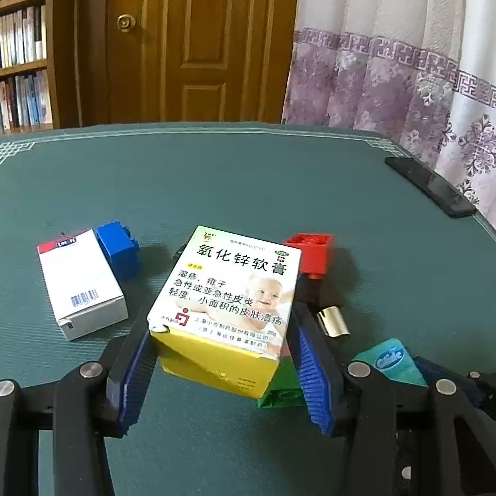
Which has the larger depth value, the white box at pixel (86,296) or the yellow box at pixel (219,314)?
the white box
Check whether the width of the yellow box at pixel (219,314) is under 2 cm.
no
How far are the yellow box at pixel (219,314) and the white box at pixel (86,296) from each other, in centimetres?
11.4 cm
